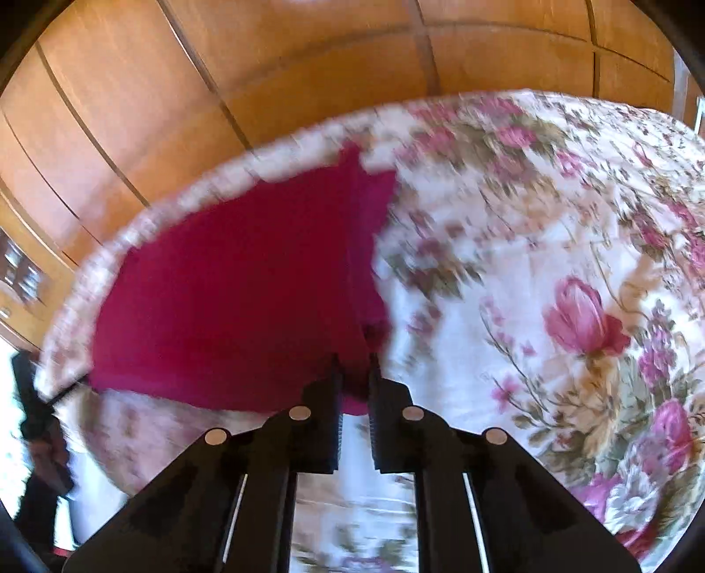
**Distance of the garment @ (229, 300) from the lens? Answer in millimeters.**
The garment @ (229, 300) is at a depth of 198 mm.

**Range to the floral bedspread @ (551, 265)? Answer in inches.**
The camera is separated from the floral bedspread @ (551, 265) by 6.1 in.

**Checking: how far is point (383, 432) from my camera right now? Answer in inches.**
The range from the camera to point (383, 432) is 2.9 in.

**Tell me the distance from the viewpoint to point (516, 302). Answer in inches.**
Relative to the camera, point (516, 302) sits at a depth of 5.9 in.

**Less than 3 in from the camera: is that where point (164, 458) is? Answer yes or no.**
No

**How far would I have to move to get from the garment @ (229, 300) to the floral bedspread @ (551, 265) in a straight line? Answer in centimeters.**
The garment @ (229, 300) and the floral bedspread @ (551, 265) sit about 24.4 cm from each other.

